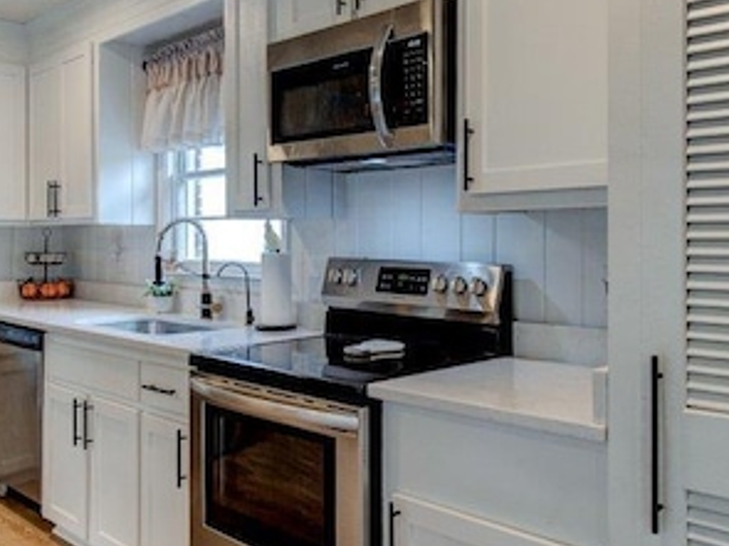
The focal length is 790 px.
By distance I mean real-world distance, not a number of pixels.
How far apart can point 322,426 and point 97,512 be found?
145 cm

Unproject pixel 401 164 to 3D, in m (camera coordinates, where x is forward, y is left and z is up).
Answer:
(2.53, -0.12, 0.35)

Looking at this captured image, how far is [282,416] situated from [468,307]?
2.11 feet

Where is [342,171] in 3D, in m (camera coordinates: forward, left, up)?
(2.77, 0.08, 0.36)

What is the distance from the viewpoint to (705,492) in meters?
1.27

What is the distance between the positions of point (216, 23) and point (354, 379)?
204cm

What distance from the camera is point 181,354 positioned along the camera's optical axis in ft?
8.17

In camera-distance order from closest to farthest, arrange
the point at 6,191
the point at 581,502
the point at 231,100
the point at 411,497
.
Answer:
the point at 581,502 → the point at 411,497 → the point at 231,100 → the point at 6,191

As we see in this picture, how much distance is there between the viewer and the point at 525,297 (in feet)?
7.53

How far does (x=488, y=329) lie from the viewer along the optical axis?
2.30m

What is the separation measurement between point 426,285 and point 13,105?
9.17ft

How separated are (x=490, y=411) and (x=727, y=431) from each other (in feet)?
1.65

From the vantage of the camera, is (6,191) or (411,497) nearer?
(411,497)

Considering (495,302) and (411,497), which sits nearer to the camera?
(411,497)

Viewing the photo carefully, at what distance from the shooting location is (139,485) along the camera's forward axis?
2742 millimetres

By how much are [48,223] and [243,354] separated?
2337 millimetres

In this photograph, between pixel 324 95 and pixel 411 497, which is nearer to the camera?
pixel 411 497

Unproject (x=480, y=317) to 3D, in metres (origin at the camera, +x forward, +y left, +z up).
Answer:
(2.30, -0.33, -0.13)

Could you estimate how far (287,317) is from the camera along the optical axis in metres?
2.94

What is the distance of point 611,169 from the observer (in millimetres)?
1365

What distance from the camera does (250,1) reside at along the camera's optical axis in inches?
108

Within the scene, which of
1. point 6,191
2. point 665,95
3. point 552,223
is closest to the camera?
point 665,95

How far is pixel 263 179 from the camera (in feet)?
8.97
